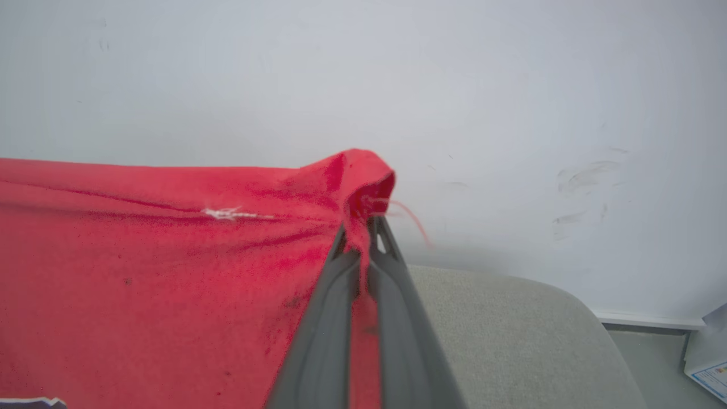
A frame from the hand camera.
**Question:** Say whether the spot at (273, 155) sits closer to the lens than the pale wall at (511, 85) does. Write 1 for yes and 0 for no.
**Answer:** 0

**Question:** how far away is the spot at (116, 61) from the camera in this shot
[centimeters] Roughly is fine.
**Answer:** 40 centimeters

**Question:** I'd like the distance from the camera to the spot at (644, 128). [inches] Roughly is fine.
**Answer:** 15 inches

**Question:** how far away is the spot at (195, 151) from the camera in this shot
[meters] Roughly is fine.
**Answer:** 0.48 meters

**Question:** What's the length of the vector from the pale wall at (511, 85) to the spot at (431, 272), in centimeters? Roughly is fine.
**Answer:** 28 centimeters

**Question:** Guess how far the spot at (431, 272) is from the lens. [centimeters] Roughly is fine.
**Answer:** 42 centimeters

